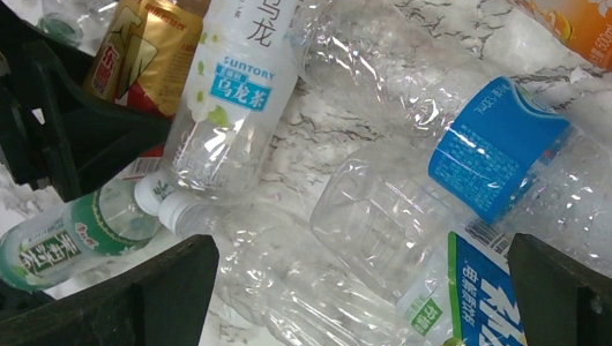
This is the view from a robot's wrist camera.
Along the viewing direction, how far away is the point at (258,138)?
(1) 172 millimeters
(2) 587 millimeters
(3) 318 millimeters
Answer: (3)
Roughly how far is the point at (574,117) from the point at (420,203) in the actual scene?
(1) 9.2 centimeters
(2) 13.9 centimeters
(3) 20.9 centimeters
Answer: (1)
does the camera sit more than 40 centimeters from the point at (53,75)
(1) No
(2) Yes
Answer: (1)
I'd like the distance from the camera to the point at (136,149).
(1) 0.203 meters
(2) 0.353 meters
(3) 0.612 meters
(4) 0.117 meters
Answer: (2)
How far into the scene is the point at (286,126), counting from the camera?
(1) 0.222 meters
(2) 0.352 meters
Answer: (2)
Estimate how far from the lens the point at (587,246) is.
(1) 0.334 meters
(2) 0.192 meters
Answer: (2)
